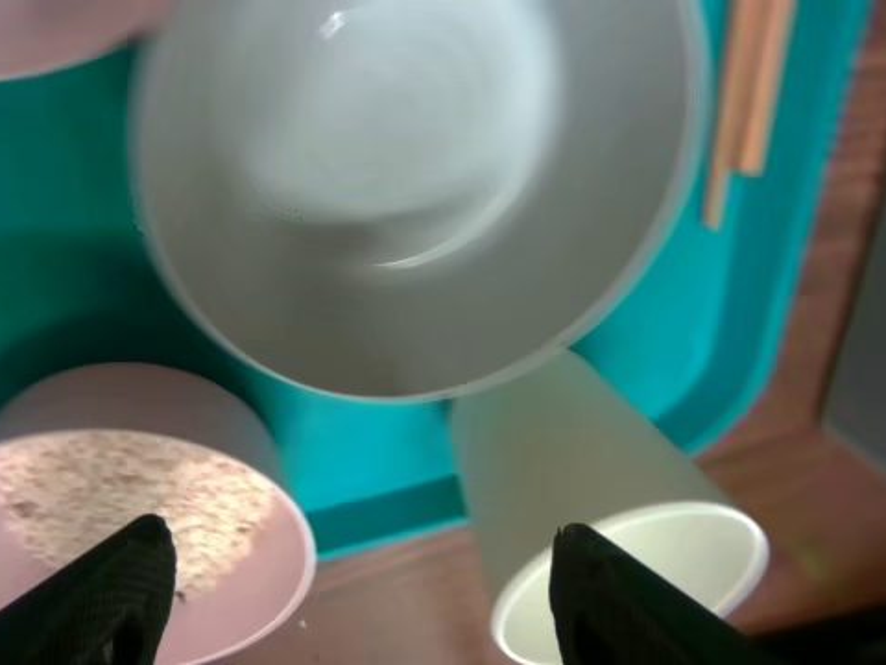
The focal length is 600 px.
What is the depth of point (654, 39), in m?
0.123
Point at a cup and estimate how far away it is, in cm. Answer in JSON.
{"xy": [567, 460], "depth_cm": 16.9}
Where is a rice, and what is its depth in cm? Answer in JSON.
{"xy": [78, 481], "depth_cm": 21.1}
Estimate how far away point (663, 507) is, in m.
0.149
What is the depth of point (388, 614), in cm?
31.3
